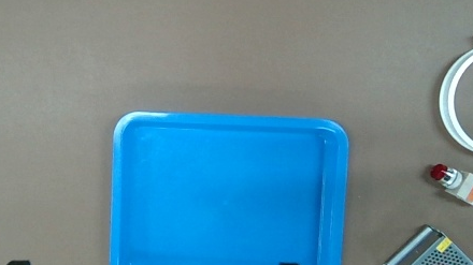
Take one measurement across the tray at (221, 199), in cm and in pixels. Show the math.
True size ≈ 33.3 cm
Edges: (112, 201), (343, 209)
Size in pixels = √((343 − 112)² + (209 − 201)²) = 231 px
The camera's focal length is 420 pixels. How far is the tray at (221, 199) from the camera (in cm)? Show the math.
Distance from the camera = focal length × true size ÷ size in pixels = 420 × 33.3 ÷ 231 = 60.5 cm
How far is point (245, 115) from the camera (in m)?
0.621
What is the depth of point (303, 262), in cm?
62.6
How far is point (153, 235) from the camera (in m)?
0.635
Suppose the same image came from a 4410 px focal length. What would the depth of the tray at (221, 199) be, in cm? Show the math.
Distance from the camera = focal length × true size ÷ size in pixels = 4410 × 33.3 ÷ 231 = 635.7 cm
